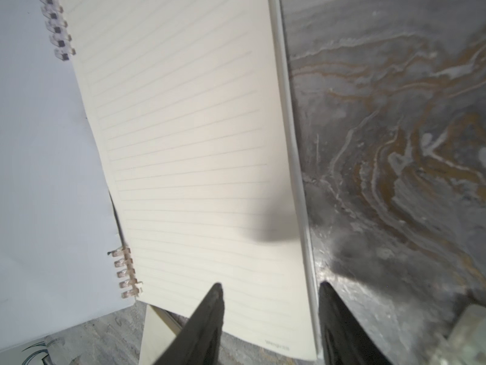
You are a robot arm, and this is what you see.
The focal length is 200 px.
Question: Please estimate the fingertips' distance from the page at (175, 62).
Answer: The fingertips are 13 cm from the page at (175, 62).

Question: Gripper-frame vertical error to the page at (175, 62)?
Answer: For the arm to point straight at the page at (175, 62), its up/down shift in the gripper's frame is 9 cm up.

